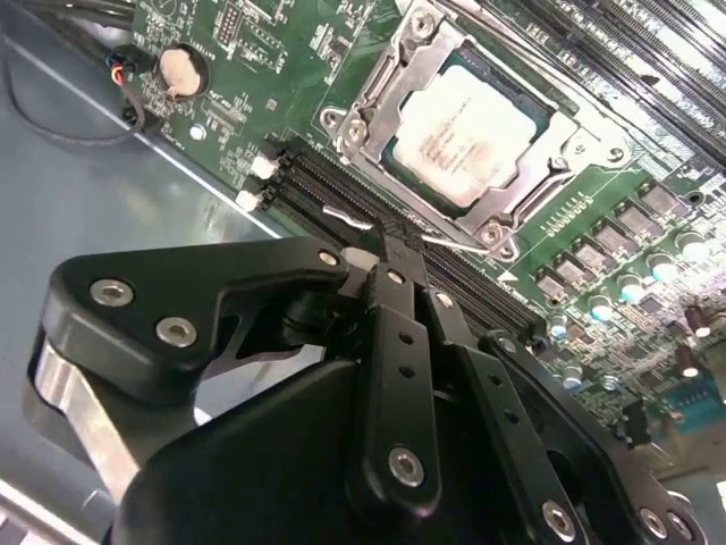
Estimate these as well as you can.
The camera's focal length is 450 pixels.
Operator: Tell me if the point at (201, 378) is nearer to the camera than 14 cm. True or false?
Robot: True.
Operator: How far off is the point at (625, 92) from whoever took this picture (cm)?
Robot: 14.6 cm.
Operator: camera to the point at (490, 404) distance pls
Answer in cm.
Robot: 8.4 cm.
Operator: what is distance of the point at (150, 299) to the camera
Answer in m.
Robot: 0.073 m.
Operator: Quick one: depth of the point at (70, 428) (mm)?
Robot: 74 mm.
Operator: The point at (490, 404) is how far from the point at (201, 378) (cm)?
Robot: 5.2 cm.
